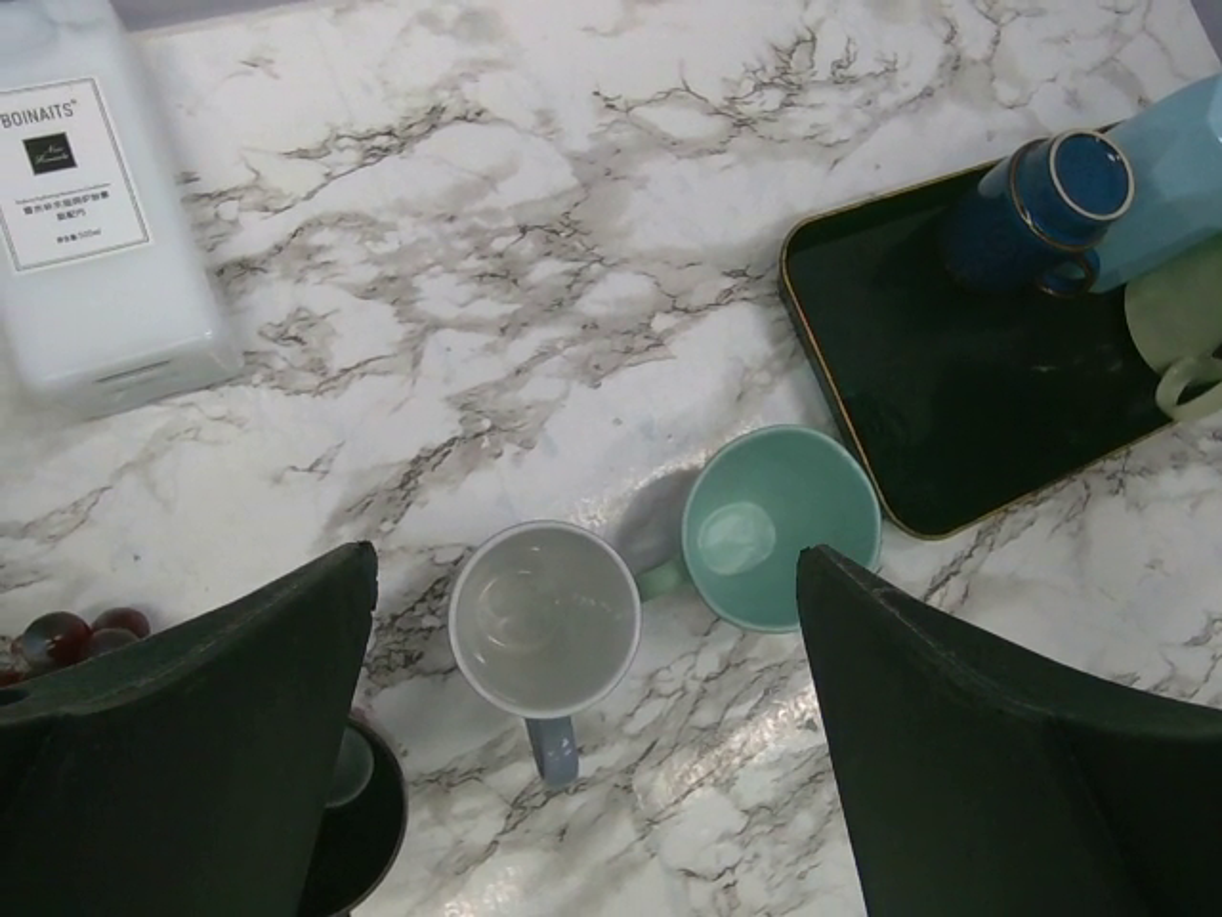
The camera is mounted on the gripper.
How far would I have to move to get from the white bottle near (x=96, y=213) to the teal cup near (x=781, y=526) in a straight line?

32.5 cm

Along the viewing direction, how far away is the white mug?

32.9 cm

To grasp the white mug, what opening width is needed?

6.6 cm

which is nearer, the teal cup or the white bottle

the white bottle

